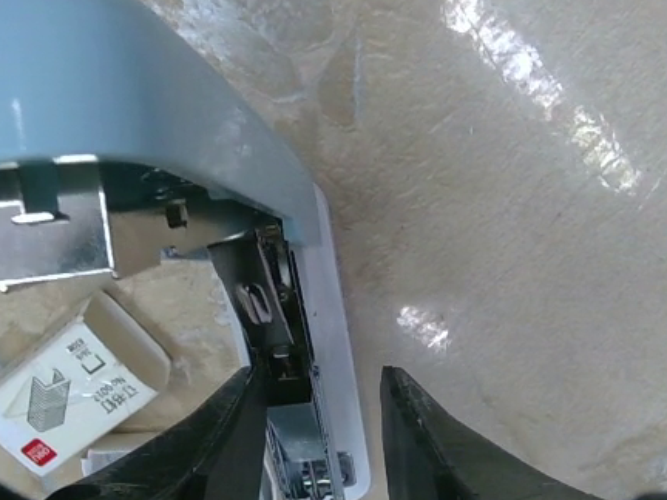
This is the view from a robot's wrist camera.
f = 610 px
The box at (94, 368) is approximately 32 millimeters in width.
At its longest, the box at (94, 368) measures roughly 56 millimeters.
